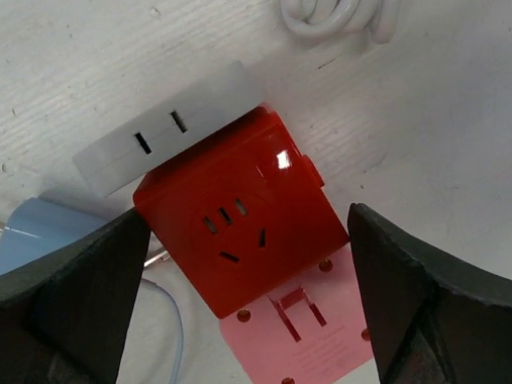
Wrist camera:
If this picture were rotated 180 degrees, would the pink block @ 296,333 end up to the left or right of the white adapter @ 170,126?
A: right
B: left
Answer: B: left
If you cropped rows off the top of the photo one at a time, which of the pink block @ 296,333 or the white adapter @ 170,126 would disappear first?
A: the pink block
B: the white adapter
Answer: B: the white adapter
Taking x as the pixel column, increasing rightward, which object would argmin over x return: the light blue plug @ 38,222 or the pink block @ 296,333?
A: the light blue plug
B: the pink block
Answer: A: the light blue plug
